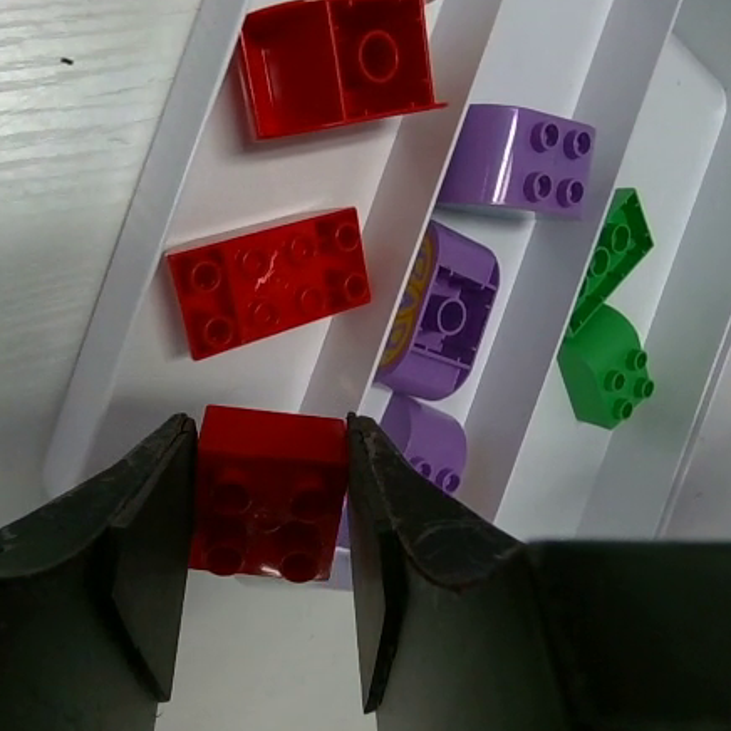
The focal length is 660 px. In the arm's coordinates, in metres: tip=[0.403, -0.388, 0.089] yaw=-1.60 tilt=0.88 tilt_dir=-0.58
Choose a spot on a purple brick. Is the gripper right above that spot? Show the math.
Purple brick: pixel (522, 158)
Spot straight below the gripper: (272, 430)
Error right in the image ~ 0.107 m
Error up in the image ~ 0.069 m
Image right, in the arm's axes = (cos(yaw), sin(yaw)) = (cos(-1.60), sin(-1.60)) = (-0.029, -1.000)
Image up, in the arm's axes = (-sin(yaw), cos(yaw)) = (1.000, -0.029)
Move = error right * image right + error up * image up = 0.107 * (-0.029, -1.000) + 0.069 * (1.000, -0.029) = (0.066, -0.109) m
Goal = tip + move = (0.403, -0.388) + (0.066, -0.109) = (0.469, -0.497) m
Distance to move = sqrt(0.066**2 + (-0.109)**2) = 0.127 m
Lined up (within 0.02 m)? 0.127 >= 0.02, so no
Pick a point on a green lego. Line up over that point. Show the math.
Green lego: pixel (601, 359)
Spot straight below the gripper: (272, 430)
Error right in the image ~ 0.188 m
Error up in the image ~ -0.009 m (measured parallel to the ground, though from here the point appears above the landing spot)
Image right, in the arm's axes = (cos(yaw), sin(yaw)) = (cos(-1.60), sin(-1.60)) = (-0.029, -1.000)
Image up, in the arm's axes = (-sin(yaw), cos(yaw)) = (1.000, -0.029)
Move = error right * image right + error up * image up = 0.188 * (-0.029, -1.000) + (-0.009) * (1.000, -0.029) = (-0.014, -0.188) m
Goal = tip + move = (0.403, -0.388) + (-0.014, -0.188) = (0.389, -0.576) m
Distance to move = sqrt((-0.014)**2 + (-0.188)**2) = 0.189 m
Lined up before moving (within 0.02 m)? 0.189 >= 0.02, so no
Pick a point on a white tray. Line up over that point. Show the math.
White tray: pixel (649, 44)
Spot straight below the gripper: (272, 430)
Error right in the image ~ 0.189 m
Error up in the image ~ 0.118 m
Image right, in the arm's axes = (cos(yaw), sin(yaw)) = (cos(-1.60), sin(-1.60)) = (-0.029, -1.000)
Image up, in the arm's axes = (-sin(yaw), cos(yaw)) = (1.000, -0.029)
Move = error right * image right + error up * image up = 0.189 * (-0.029, -1.000) + 0.118 * (1.000, -0.029) = (0.113, -0.192) m
Goal = tip + move = (0.403, -0.388) + (0.113, -0.192) = (0.516, -0.580) m
Distance to move = sqrt(0.113**2 + (-0.192)**2) = 0.223 m
Lined up before moving (within 0.02 m)? 0.223 >= 0.02, so no
